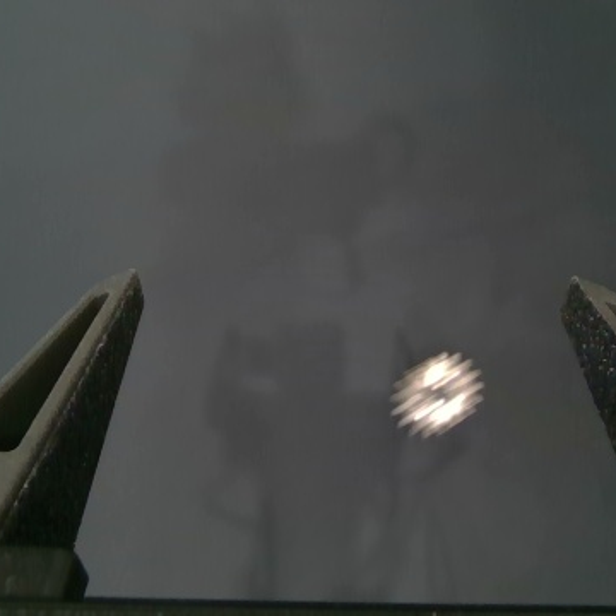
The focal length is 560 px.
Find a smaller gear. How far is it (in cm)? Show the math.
Position in the image: (438, 392)
Opposite edges: (397, 421), (473, 370)
Apparent size = √((473 - 397)² + (421 - 370)²) = 92 px
Physical size ≈ 5.8 cm
Depth = focal length · physical size / apparent size = 560 · 5.8 / 92 = 35.3 cm
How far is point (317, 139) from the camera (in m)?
0.35
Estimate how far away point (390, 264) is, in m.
0.35
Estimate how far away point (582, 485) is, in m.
0.35
